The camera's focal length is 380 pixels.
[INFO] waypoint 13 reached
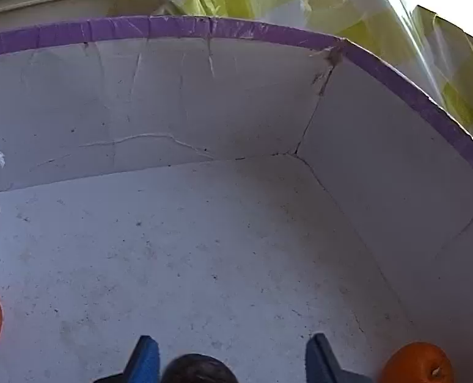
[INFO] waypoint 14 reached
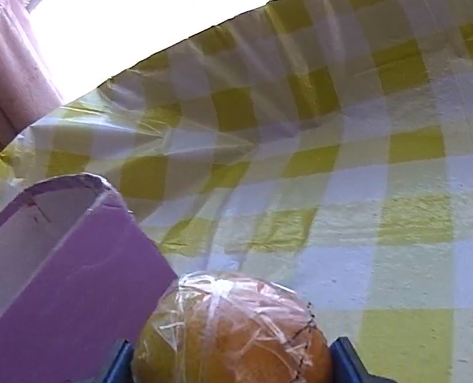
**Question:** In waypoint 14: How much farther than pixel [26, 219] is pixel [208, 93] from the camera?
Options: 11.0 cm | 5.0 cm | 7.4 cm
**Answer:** 11.0 cm

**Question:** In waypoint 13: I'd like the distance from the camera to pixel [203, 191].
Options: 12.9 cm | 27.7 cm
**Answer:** 27.7 cm

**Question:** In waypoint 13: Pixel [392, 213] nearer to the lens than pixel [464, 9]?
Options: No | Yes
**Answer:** Yes

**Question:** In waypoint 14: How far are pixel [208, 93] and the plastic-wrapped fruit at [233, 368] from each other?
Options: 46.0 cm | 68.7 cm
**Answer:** 46.0 cm

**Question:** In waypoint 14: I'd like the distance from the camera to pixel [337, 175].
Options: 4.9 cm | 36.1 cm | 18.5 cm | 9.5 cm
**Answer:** 36.1 cm

